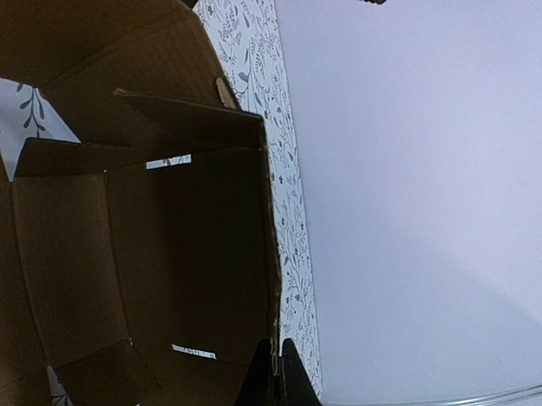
1. Figure out whether the spot at pixel [487, 164] or the spot at pixel [80, 373] is nearer the camera.
The spot at pixel [80, 373], by the look of it.
2. Tell me the distance from the viewpoint to the spot at pixel [405, 364]. [inches]
About 24.0 inches from the camera.
3. The spot at pixel [411, 30] is how far from the camera (inches)?
20.8 inches from the camera.
4. What's the range from the camera to the spot at pixel [103, 74] (inches)?
Looks like 4.0 inches.
